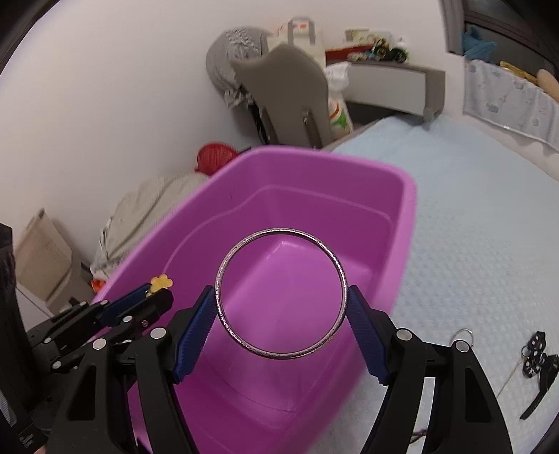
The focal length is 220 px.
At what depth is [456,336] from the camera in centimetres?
21.8

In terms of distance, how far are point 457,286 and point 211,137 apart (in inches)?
50.83

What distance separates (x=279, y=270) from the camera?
0.378 metres

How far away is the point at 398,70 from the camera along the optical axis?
0.574 metres

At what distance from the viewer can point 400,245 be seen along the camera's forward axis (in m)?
0.153

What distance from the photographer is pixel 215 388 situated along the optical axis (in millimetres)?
248

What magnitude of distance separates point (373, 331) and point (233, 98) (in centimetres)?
121.0

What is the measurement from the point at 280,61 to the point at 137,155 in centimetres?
82.3

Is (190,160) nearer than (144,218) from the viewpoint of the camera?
No

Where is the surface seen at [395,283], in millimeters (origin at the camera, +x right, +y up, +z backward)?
(81, -39, -133)

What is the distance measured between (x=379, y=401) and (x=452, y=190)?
1.667 feet

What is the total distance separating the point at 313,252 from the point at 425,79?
2.490ft

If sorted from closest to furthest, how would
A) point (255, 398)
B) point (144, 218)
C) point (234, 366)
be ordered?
1. point (255, 398)
2. point (234, 366)
3. point (144, 218)

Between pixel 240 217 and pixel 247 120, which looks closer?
pixel 240 217

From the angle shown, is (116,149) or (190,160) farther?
(190,160)

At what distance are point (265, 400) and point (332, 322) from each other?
152 millimetres

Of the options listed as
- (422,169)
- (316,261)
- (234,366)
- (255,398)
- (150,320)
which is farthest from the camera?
(422,169)

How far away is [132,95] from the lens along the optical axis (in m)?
0.742

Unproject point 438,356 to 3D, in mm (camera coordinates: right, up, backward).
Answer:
(64, -51, -58)

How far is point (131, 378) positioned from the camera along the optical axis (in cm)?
6.0

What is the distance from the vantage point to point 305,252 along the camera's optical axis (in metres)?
0.395

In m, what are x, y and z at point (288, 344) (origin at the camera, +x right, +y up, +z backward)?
(0.013, -0.169, -0.283)

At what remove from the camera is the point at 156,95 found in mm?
829
